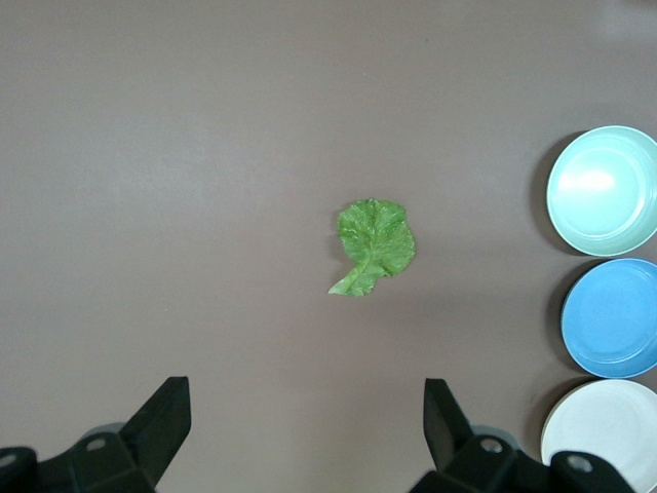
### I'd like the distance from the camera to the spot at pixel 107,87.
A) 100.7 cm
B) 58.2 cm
B)

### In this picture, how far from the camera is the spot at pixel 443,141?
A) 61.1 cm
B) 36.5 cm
A)

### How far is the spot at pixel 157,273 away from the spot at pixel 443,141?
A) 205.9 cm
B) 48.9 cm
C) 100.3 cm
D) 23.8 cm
B)

